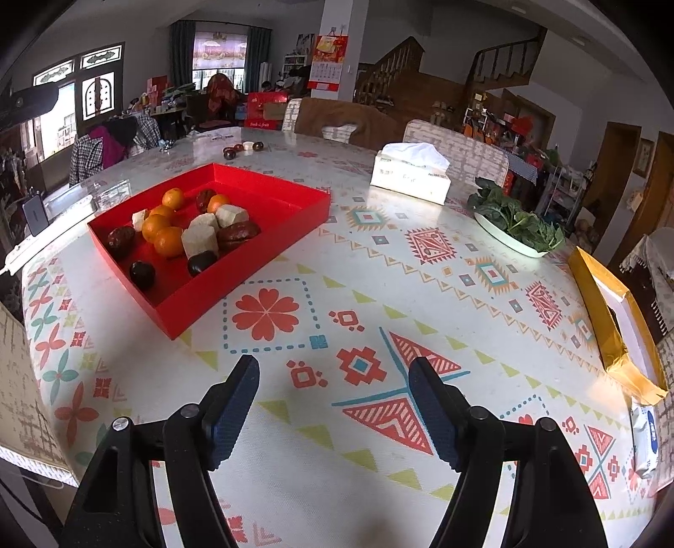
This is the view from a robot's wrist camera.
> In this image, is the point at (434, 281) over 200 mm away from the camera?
yes
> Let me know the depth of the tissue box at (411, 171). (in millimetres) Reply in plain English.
Around 397 mm.
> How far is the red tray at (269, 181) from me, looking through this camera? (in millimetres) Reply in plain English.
It's roughly 330 mm from the lens.
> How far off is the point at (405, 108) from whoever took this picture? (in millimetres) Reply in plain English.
Around 2972 mm.
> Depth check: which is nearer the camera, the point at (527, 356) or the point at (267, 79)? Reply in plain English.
Closer: the point at (527, 356)
